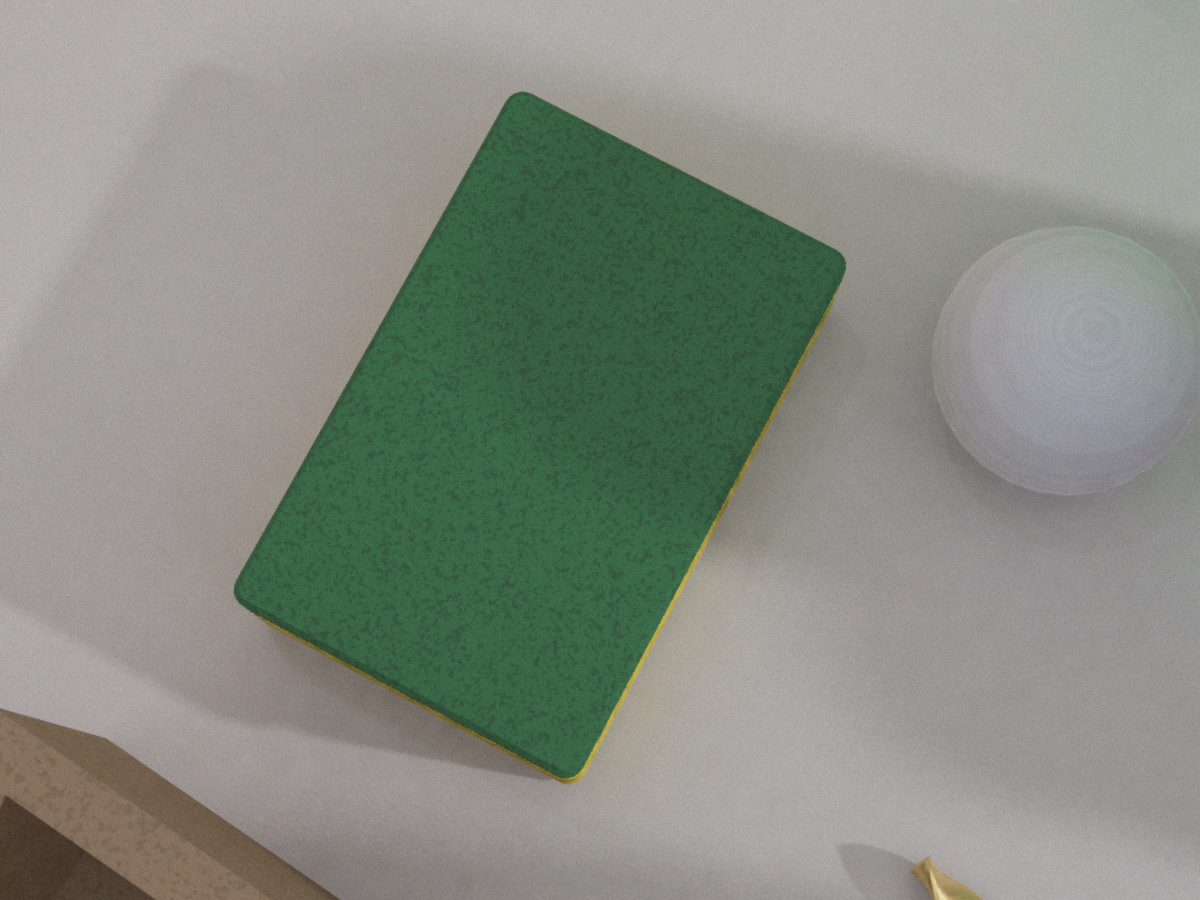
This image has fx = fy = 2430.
Q: depth from camera for pixel 600,311
a) 0.727 m
b) 1.395 m
c) 0.379 m
d) 0.198 m
A: c
Q: Find the depth of the sponge @ 542,436.
a) 0.783 m
b) 1.630 m
c) 0.376 m
A: c
Q: Along the viewing direction, how far away is the ball @ 1068,360?
a) 0.172 m
b) 0.365 m
c) 0.778 m
d) 0.081 m
A: b
Q: For this image, determine the depth of pixel 409,558.
a) 0.373 m
b) 0.181 m
A: a
Q: What's the as-the-crow-flies distance from the ball @ 1068,360 to pixel 357,326?
a) 0.074 m
b) 0.120 m
c) 0.195 m
d) 0.316 m
A: b
Q: Camera distance of pixel 357,326?
a) 0.597 m
b) 0.410 m
A: b
Q: Give me the depth of pixel 324,369.
a) 0.225 m
b) 0.409 m
A: b
Q: Camera-to-pixel 747,459 range?
a) 0.383 m
b) 0.183 m
c) 0.087 m
A: a
